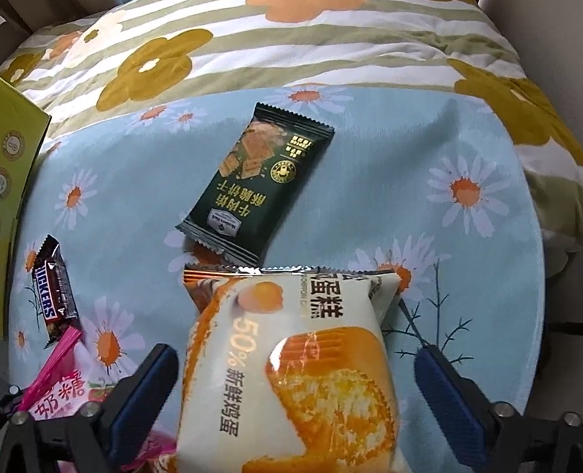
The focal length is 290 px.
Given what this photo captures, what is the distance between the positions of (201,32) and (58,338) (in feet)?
2.165

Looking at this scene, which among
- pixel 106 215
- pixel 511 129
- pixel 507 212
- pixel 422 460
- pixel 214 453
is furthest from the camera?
pixel 511 129

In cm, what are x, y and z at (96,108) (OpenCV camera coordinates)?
(-44.2, -30.9, 50.4)

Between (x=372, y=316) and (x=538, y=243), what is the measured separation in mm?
105

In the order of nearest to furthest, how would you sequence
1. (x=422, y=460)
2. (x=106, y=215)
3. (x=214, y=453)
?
(x=214, y=453), (x=422, y=460), (x=106, y=215)

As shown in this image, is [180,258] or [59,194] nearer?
[180,258]

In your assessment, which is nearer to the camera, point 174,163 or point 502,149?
point 502,149

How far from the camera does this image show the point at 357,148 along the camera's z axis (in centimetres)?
16.1

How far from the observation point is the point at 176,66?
0.488m

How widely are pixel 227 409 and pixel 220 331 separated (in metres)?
0.026

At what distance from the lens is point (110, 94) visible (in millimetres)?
508

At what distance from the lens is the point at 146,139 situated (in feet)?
0.632

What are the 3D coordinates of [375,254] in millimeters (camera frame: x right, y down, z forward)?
(43, 9, 142)

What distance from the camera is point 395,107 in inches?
6.72

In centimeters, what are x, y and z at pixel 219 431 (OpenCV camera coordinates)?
(-2.0, 5.2, 6.2)

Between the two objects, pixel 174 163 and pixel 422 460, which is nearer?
pixel 422 460

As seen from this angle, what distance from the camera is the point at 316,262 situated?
145 millimetres

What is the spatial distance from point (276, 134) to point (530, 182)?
0.320 metres

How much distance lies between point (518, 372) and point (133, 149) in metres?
0.276

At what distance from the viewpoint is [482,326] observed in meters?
0.117

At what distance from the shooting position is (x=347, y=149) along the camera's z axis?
0.161 metres

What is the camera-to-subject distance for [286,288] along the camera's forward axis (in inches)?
3.85

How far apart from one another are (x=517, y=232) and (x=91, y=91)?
2.767 ft
